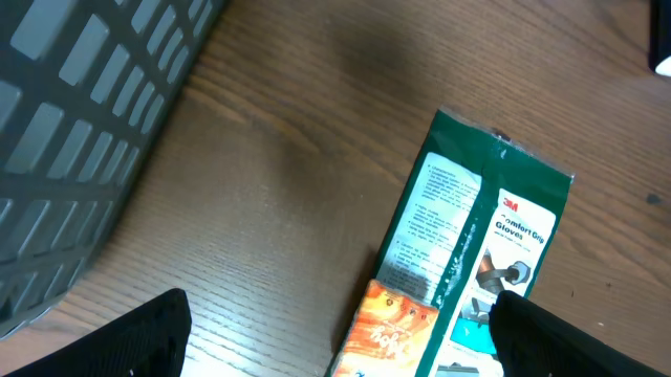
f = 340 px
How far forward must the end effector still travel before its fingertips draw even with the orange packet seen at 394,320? 99 millimetres
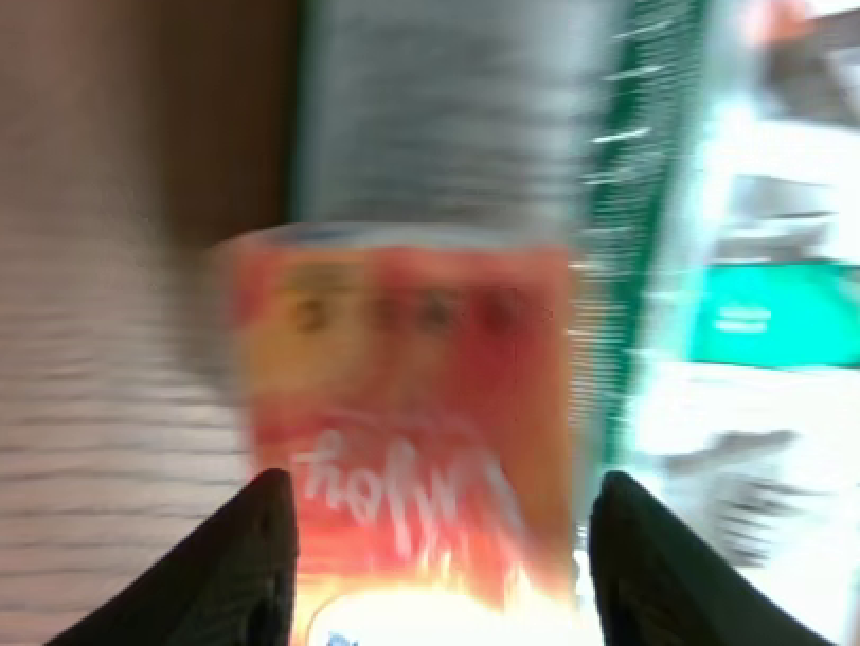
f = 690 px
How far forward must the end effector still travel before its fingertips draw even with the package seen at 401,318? 10 millimetres
